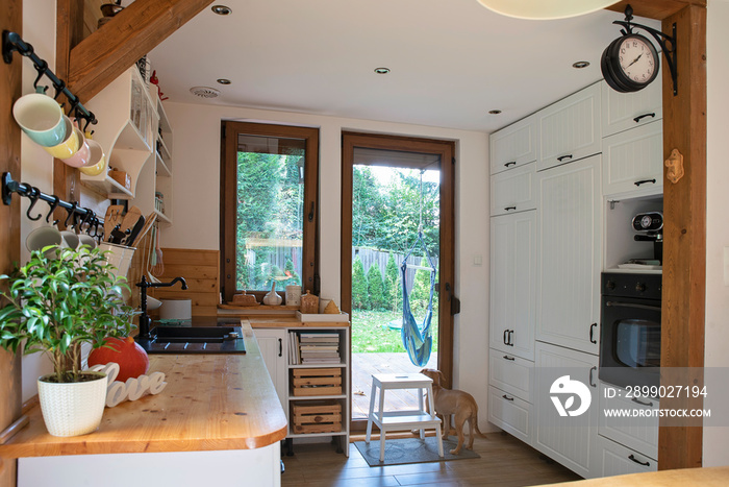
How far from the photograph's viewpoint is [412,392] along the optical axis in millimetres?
4617

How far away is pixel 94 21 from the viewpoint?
6.74 ft

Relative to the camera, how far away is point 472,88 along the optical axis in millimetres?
3336

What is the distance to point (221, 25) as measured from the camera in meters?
2.52

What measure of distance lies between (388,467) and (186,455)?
2466 millimetres

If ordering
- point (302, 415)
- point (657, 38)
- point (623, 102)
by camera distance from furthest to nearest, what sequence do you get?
point (302, 415), point (623, 102), point (657, 38)

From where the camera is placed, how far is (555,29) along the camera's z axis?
8.24 feet

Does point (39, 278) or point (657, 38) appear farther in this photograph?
point (657, 38)

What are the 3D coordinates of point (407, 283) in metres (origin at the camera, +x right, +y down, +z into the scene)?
(0.34, 0.32, 4.32)

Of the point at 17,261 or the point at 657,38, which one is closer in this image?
the point at 17,261

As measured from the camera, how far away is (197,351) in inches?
88.1

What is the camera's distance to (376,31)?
2.57 m

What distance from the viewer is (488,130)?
4332 millimetres

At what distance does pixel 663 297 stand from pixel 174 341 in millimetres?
2162

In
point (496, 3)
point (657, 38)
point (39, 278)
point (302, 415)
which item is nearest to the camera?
point (496, 3)

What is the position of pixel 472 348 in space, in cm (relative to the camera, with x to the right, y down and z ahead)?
(85, 83, 429)

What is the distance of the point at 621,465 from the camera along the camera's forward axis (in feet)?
9.39

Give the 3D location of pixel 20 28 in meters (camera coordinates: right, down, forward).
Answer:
(-0.77, -0.48, 1.22)

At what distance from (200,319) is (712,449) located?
2.83m

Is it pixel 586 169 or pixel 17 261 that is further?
pixel 586 169

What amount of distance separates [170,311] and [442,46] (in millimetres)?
2148

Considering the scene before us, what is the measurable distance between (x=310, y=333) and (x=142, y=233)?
5.66ft

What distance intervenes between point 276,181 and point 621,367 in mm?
2596
